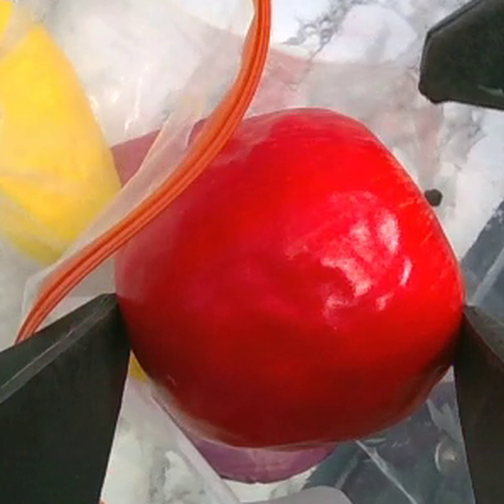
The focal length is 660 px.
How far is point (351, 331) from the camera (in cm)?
12.2
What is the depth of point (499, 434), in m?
0.11
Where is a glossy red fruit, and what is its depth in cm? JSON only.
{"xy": [285, 282], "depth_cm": 12.1}
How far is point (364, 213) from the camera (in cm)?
12.6
